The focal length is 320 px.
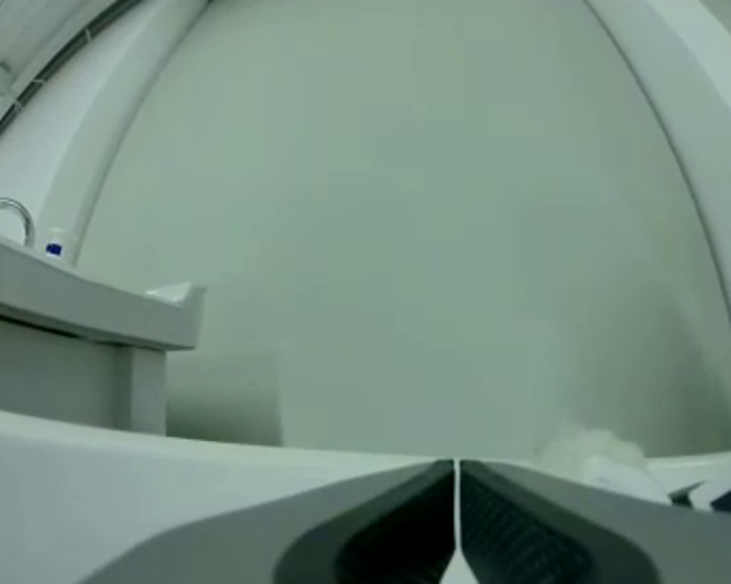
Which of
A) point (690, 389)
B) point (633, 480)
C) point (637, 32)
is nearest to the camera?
point (633, 480)

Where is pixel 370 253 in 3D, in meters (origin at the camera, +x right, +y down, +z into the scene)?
(0.008, -0.066, 0.546)

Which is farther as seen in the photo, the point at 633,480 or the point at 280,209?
the point at 280,209

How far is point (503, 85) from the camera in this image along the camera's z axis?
23.66 inches

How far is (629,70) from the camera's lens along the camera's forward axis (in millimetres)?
533

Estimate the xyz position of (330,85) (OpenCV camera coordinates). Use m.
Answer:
(-0.107, -0.500, 0.727)

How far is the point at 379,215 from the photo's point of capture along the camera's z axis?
56.6cm

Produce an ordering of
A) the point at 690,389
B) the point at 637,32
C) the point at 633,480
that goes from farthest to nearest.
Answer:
the point at 637,32, the point at 690,389, the point at 633,480

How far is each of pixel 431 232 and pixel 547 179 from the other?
242mm

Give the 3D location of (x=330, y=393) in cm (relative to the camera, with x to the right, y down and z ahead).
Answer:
(-5.8, 15.7, 49.4)

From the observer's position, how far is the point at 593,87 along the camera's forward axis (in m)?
0.54

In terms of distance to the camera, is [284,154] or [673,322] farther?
[284,154]

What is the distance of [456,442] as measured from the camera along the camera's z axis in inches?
16.50

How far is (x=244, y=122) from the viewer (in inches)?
30.02

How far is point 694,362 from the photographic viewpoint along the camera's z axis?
330 millimetres

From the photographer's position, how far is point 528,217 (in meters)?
0.49

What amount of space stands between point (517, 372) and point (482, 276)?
0.539ft

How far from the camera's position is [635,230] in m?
0.42

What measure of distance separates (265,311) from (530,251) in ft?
1.52

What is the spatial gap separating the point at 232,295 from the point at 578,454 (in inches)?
23.27

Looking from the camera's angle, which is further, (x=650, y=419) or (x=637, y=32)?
(x=637, y=32)

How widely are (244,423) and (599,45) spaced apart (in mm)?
1203

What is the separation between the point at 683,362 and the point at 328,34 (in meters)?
1.19
